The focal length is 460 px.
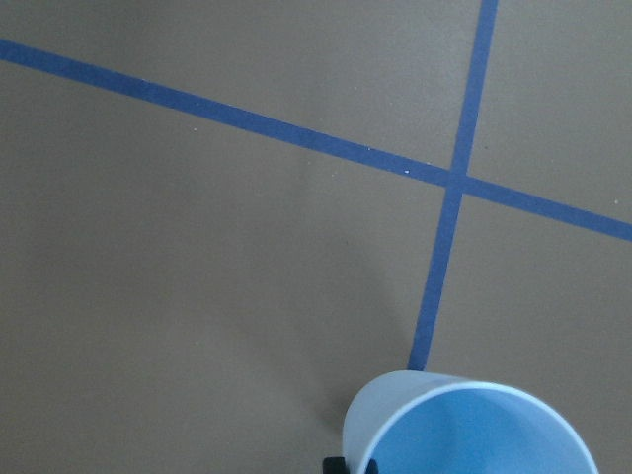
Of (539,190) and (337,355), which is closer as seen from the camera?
(337,355)

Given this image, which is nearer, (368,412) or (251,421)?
(368,412)

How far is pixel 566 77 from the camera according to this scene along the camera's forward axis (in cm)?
26.5

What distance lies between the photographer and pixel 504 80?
259 millimetres

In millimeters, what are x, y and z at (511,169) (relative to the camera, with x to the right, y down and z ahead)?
(109, -39, 256)

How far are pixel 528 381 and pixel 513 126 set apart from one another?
0.141 m

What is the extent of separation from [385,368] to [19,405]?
0.576ft

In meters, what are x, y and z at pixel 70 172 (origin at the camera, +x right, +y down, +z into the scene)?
(-0.118, -0.032, 0.221)

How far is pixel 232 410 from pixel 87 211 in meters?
0.119

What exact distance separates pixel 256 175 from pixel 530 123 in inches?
6.21

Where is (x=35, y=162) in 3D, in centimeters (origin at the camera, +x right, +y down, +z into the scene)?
(-13.4, -3.7, 21.8)

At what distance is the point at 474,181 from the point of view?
0.252m

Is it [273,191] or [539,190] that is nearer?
[273,191]

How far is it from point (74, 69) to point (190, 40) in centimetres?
5.8

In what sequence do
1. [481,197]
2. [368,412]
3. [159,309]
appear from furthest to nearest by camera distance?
[481,197], [159,309], [368,412]

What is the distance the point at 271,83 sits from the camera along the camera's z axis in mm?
238

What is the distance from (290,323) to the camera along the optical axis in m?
0.232

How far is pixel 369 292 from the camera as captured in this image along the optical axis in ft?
0.785

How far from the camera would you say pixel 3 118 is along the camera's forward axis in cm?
21.7

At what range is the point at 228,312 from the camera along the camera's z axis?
0.747 feet

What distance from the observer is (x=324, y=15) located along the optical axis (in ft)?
0.804

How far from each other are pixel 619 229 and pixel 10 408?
33.2cm

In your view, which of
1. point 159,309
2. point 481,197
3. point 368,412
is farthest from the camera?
point 481,197
